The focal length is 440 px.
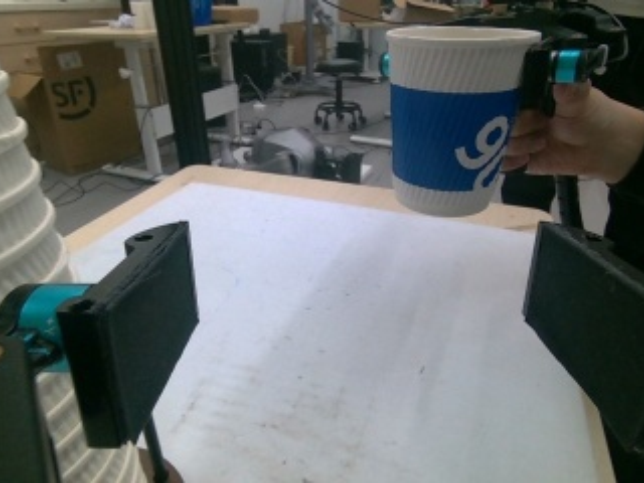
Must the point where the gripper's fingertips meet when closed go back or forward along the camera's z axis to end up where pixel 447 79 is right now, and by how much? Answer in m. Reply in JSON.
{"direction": "forward", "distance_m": 0.089}

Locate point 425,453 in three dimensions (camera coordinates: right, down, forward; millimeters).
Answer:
(65, 133, 273)

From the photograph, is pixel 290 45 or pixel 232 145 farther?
pixel 290 45

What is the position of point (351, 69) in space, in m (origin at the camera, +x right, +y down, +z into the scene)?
(0.222, -1.301, 3.282)

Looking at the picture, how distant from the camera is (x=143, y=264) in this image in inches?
3.19

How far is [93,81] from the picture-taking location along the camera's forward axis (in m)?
2.302

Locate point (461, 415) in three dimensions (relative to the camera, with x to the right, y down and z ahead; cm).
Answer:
(9.6, 11.9, 29.8)

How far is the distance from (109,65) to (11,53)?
0.493 meters

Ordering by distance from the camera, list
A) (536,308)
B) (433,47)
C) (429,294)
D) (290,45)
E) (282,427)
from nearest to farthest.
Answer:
(536,308) → (433,47) → (282,427) → (429,294) → (290,45)

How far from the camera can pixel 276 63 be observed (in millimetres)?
3778

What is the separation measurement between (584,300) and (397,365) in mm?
271

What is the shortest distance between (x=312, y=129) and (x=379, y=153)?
63.4cm

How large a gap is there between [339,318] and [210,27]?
2.295 m

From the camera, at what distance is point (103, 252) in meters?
0.495

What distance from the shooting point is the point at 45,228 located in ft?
0.454

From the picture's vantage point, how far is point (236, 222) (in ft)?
1.821

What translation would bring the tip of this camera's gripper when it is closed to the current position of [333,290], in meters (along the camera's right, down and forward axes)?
(0.001, 0.042, 0.313)

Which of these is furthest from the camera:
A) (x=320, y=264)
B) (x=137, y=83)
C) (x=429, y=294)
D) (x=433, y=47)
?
(x=137, y=83)

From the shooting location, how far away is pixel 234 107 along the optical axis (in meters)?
2.683

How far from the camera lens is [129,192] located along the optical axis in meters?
2.160

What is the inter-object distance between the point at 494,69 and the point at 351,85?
4149mm

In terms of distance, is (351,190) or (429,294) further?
(351,190)

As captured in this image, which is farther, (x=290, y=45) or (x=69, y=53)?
(x=290, y=45)

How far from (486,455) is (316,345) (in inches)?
5.77

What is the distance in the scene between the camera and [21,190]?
12.7cm

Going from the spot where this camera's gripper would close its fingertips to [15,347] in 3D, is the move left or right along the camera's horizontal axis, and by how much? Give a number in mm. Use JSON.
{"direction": "left", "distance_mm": 54}

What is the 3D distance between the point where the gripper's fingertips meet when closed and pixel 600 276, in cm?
5.3
